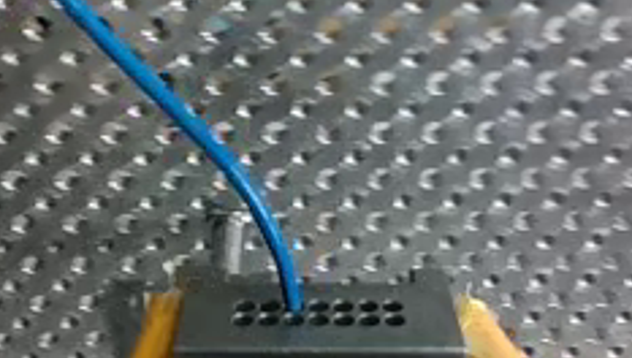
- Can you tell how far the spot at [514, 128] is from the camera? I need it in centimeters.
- 31.0 centimeters
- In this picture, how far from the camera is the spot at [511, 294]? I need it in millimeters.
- 355 millimeters
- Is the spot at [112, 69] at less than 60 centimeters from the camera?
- yes
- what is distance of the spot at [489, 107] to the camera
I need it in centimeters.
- 30.5 centimeters
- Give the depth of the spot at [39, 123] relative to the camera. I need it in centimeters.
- 30.1 centimeters
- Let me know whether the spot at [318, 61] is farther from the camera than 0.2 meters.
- yes
